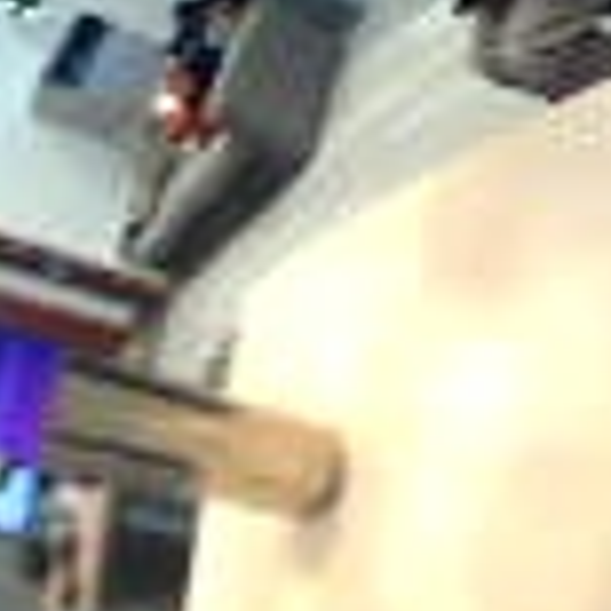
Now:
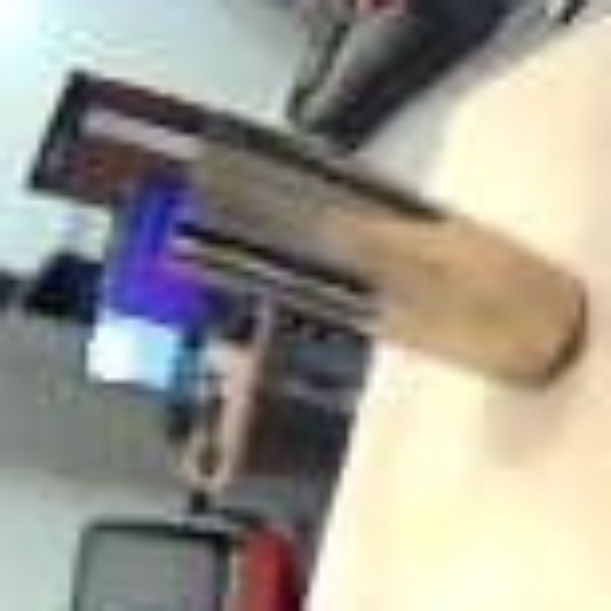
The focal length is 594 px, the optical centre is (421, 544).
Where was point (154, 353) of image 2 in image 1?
[9, 495]
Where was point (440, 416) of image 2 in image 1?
[260, 542]
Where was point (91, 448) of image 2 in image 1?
out of view
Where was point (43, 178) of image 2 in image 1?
out of view
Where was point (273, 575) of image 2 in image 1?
out of view
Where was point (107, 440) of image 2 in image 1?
out of view
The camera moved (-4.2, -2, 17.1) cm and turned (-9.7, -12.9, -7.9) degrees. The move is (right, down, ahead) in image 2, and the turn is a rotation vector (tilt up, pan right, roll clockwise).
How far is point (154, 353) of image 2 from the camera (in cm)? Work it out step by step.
Match in image 1: (9, 495)
Lens distortion: too large to triangulate
Depth ≈ 190.1 cm
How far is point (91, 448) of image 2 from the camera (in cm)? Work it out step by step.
Match in image 1: out of view, so can't triangulate
Depth ≈ 222.2 cm
